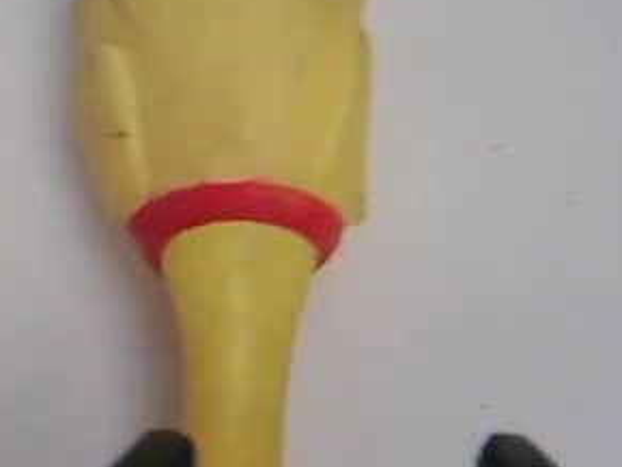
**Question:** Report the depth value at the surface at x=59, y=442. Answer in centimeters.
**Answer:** That's 28.2 centimeters.

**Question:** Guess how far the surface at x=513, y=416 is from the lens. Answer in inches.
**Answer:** Estimated at 11.5 inches.

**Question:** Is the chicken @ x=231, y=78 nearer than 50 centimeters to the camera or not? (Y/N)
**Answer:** Y

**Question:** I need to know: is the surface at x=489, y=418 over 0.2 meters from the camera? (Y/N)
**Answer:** Y

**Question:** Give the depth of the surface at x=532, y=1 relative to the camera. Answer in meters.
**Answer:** It's roughly 0.355 meters from the lens.

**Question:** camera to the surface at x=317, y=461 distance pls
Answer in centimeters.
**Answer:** 28.4 centimeters.

